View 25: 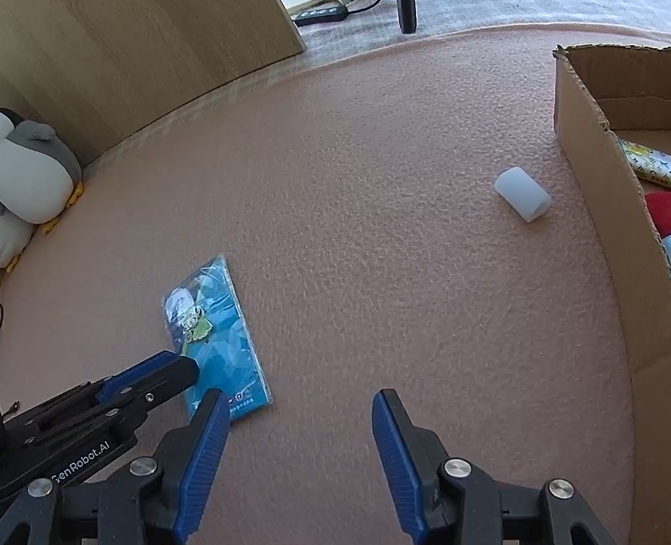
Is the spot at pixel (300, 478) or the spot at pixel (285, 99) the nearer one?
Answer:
That's the spot at pixel (300, 478).
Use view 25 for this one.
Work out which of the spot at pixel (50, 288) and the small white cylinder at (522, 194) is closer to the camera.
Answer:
The small white cylinder at (522, 194), by the look of it.
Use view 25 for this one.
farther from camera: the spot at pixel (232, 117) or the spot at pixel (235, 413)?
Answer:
I'd go with the spot at pixel (232, 117).
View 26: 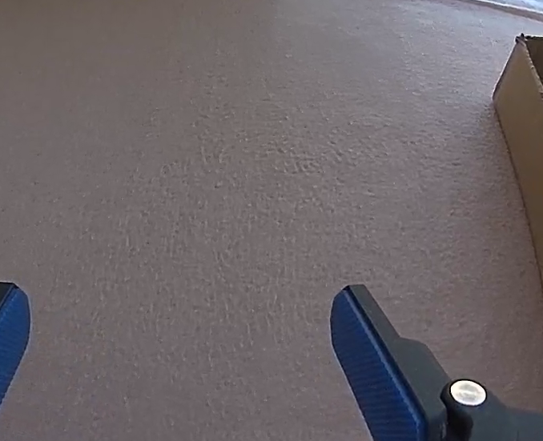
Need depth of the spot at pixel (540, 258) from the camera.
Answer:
Roughly 289 mm.
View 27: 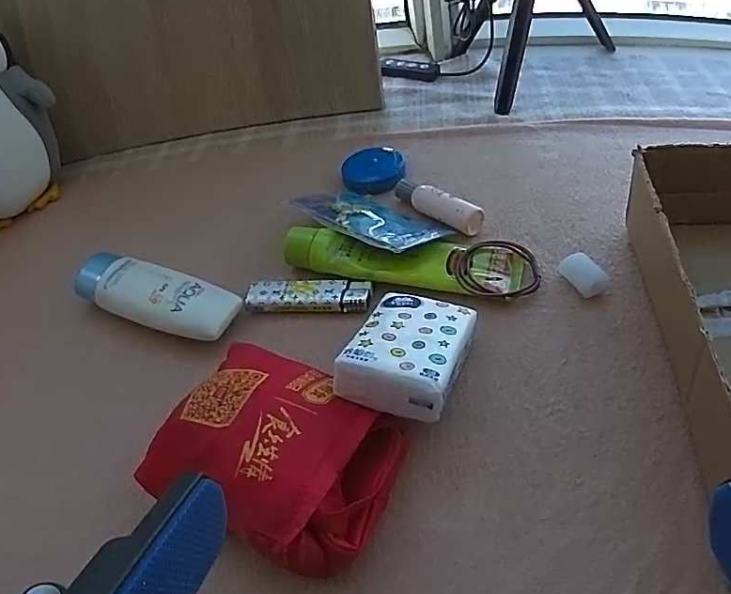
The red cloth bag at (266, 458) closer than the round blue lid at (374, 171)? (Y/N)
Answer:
Y
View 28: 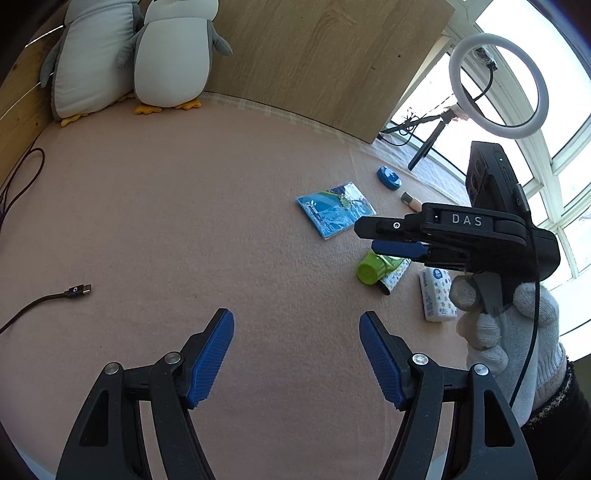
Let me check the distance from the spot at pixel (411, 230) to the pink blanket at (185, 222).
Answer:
Straight line: 197 mm.
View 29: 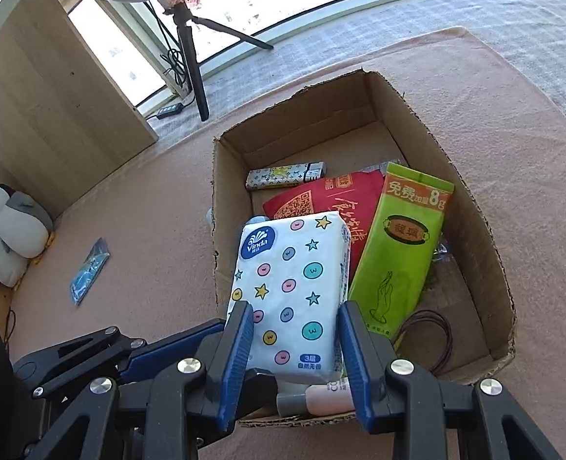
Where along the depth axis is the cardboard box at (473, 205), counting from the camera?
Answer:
About 150 mm from the camera.
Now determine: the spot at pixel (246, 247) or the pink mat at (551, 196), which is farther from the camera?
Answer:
It's the pink mat at (551, 196).
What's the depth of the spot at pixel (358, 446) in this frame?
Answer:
167 mm.
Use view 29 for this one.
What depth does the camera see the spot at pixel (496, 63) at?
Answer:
Close to 263 mm.
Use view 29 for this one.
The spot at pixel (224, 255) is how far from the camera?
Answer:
That's 226 mm.
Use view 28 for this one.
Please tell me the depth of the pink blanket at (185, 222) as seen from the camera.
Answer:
It's 198 mm away.
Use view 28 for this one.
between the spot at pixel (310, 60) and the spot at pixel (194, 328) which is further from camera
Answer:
The spot at pixel (310, 60) is further.
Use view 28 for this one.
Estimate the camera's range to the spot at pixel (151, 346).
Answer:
It's about 139 mm away.
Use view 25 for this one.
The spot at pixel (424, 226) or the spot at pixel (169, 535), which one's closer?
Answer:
That's the spot at pixel (169, 535).
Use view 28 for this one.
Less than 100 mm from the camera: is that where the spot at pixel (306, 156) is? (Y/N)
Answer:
N
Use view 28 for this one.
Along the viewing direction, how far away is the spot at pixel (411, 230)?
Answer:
It's roughly 153 mm from the lens.
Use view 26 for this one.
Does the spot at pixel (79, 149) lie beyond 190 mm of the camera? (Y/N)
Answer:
Y
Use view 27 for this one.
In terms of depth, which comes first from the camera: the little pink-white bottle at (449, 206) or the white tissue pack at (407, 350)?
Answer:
The white tissue pack.
